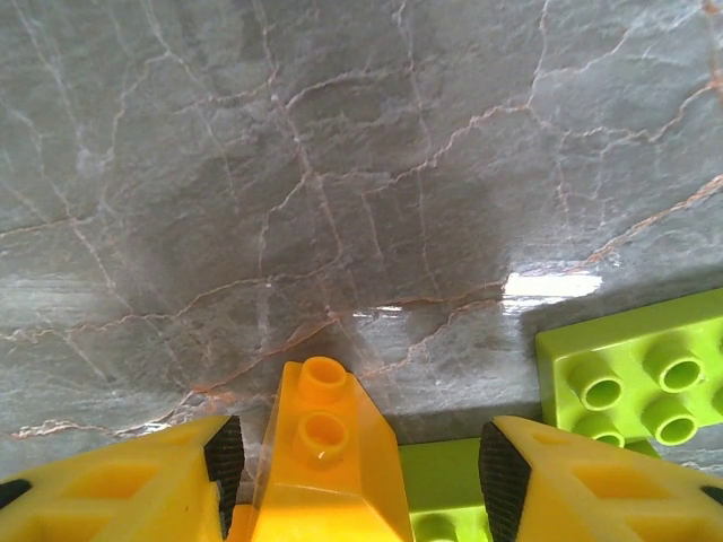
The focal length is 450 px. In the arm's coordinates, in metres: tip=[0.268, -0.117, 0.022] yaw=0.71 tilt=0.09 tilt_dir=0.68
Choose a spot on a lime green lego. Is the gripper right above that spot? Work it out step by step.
Lime green lego: pixel (634, 375)
Where the gripper would land: (361, 436)
Offset right in the picture ~ 0.059 m
Offset up in the picture ~ 0.009 m
Picture right, in the arm's axes = (cos(yaw), sin(yaw)) = (cos(0.71), sin(0.71)) = (0.758, 0.652)
Picture up, in the arm's axes = (-sin(yaw), cos(yaw)) = (-0.652, 0.758)
Move = offset right * picture right + offset up * picture up = 0.059 * (0.758, 0.652) + 0.009 * (-0.652, 0.758) = (0.039, 0.045) m
Goal = tip + move = (0.268, -0.117) + (0.039, 0.045) = (0.307, -0.072) m
Length of the move = sqrt(0.039**2 + 0.045**2) = 0.060 m
Lined up (within 0.02 m)? 0.060 >= 0.02, so no
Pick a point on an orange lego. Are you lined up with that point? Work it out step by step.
Orange lego: pixel (330, 484)
Where the gripper would land: (361, 436)
Offset right in the picture ~ -0.006 m
Offset up in the picture ~ 0.005 m, after correcting for the viewing angle (in raw pixels, the point is below the landing spot)
Picture right, in the arm's axes = (cos(yaw), sin(yaw)) = (cos(0.71), sin(0.71)) = (0.758, 0.652)
Picture up, in the arm's axes = (-sin(yaw), cos(yaw)) = (-0.652, 0.758)
Move = offset right * picture right + offset up * picture up = -0.006 * (0.758, 0.652) + 0.005 * (-0.652, 0.758) = (-0.008, 0.000) m
Goal = tip + move = (0.268, -0.117) + (-0.008, 0.000) = (0.260, -0.117) m
Length of the move = sqrt((-0.008)**2 + 0.000**2) = 0.008 m
Lined up (within 0.02 m)? 0.008 < 0.02, so yes
